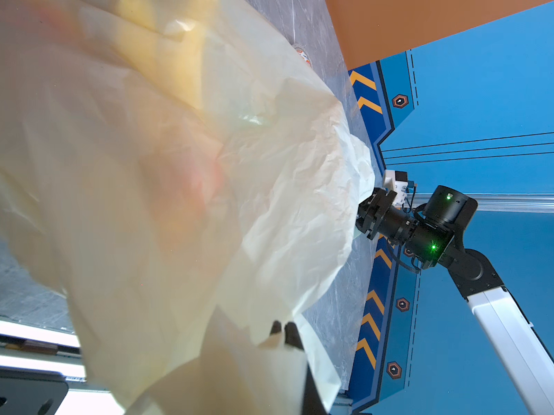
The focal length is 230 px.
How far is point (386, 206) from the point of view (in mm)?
428

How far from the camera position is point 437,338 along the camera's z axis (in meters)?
0.731

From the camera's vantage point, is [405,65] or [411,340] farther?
[411,340]

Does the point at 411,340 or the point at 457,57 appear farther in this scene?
the point at 411,340

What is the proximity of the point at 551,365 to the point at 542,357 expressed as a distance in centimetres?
1.1

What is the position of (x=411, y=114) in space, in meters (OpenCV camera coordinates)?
(0.418, -0.271, 0.703)

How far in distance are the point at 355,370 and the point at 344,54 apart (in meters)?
0.926

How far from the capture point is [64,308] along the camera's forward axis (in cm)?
21.3

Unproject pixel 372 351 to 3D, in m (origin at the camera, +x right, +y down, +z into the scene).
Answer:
(0.328, 0.460, 0.793)

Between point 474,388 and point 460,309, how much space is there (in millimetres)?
197

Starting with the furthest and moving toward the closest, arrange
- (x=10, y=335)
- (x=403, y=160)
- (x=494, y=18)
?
(x=403, y=160) → (x=494, y=18) → (x=10, y=335)

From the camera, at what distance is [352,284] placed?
2.377 ft

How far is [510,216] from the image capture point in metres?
0.787

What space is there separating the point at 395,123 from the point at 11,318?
88.8 centimetres

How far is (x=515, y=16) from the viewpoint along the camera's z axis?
1.477ft

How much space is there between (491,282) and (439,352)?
20.43 inches

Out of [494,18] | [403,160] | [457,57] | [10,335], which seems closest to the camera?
[10,335]

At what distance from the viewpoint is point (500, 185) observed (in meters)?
0.778

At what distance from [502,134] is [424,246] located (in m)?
0.521

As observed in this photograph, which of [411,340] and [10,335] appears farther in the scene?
[411,340]

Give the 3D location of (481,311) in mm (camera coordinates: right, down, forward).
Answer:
(309, 146, 342)

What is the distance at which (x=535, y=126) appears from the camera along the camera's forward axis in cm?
59.1

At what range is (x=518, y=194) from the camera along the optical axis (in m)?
0.776
